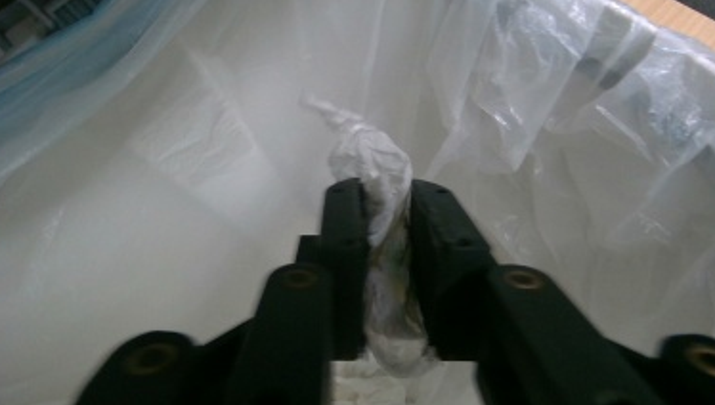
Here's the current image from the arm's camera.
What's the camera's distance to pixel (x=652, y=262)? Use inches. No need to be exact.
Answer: 5
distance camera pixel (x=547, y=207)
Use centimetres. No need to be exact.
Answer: 16
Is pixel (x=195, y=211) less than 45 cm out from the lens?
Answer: yes
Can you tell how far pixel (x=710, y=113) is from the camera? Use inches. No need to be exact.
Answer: 4
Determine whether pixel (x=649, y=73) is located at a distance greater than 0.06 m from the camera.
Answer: yes
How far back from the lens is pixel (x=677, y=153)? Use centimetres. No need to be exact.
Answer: 10
